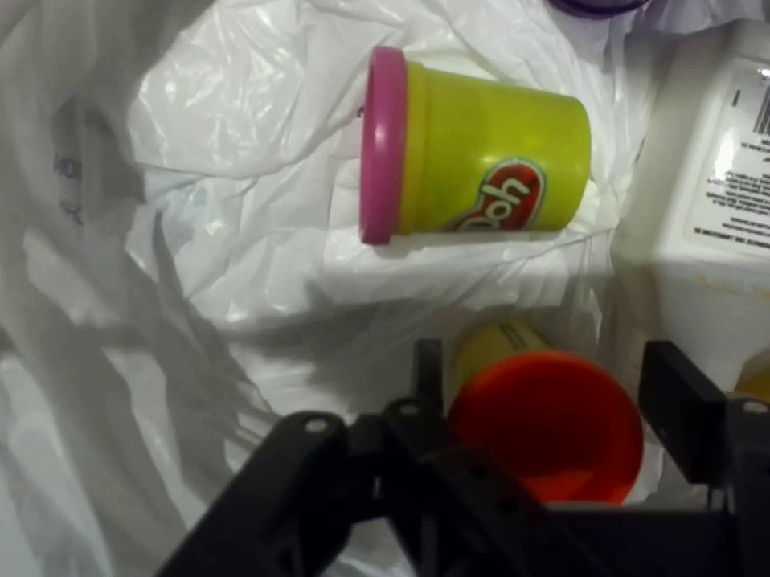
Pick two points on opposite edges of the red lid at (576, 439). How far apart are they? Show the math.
Physical size ~ 5.0 cm
Opposite edges: (486, 369), (633, 483)
Apparent size = sqrt((633 - 486)**2 + (483 - 369)**2) = 186 px
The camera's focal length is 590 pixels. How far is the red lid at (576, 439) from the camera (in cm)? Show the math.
Distance = focal length * physical size / apparent size = 590 * 5.0 / 186 = 15.9 cm
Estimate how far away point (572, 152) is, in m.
0.147
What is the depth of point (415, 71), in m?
0.140
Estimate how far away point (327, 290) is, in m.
0.189
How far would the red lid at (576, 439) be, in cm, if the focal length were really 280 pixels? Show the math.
Distance = focal length * physical size / apparent size = 280 * 5.0 / 186 = 7.5 cm
